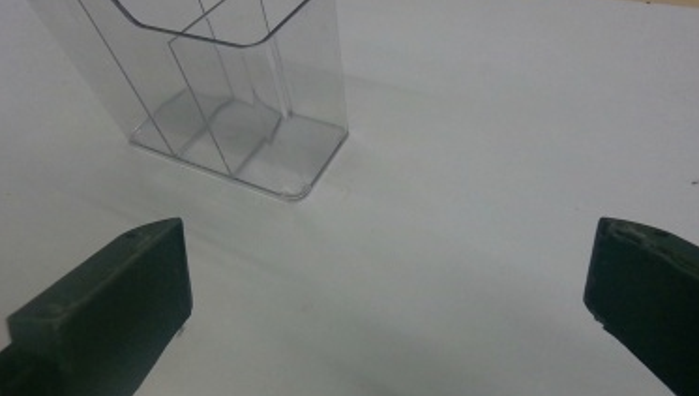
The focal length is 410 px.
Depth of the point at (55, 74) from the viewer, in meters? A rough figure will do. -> I'd say 0.33 meters.
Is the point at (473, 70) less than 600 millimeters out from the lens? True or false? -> true
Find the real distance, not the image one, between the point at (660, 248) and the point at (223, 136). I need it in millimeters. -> Just about 174 millimeters.
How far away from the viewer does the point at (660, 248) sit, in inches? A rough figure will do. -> Its depth is about 3 inches.
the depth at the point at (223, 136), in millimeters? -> Looks like 196 millimeters.
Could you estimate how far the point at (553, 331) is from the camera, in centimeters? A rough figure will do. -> Roughly 16 centimeters from the viewpoint.
